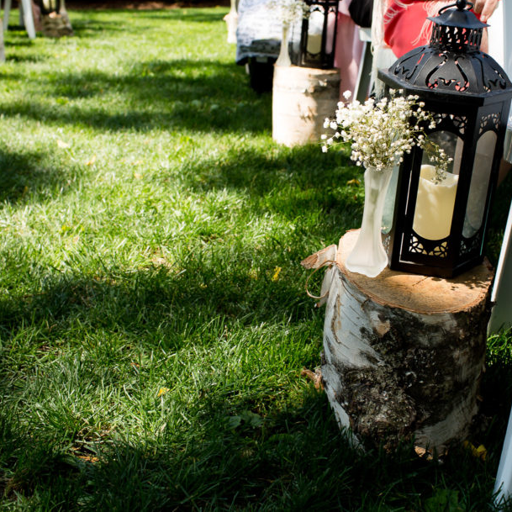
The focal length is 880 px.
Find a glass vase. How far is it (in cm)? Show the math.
Position in the image: (372, 227)
Edge pixels: (365, 275), (379, 169)
Size in pixels = √((379 - 365)² + (275 - 169)²) = 107 px
Physical size ≈ 14.4 cm
Depth = focal length × physical size / size in pixels = 880 × 14.4 / 107 = 118.4 cm
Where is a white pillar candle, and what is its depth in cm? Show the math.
Position in the image: (434, 203)
Edge pixels: (430, 240), (435, 167)
Size in pixels = √((435 - 430)² + (240 - 167)²) = 73 px
Physical size ≈ 9.7 cm
Depth = focal length × physical size / size in pixels = 880 × 9.7 / 73 = 116.9 cm
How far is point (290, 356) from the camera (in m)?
1.365
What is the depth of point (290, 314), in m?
1.476
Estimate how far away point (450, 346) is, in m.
1.142
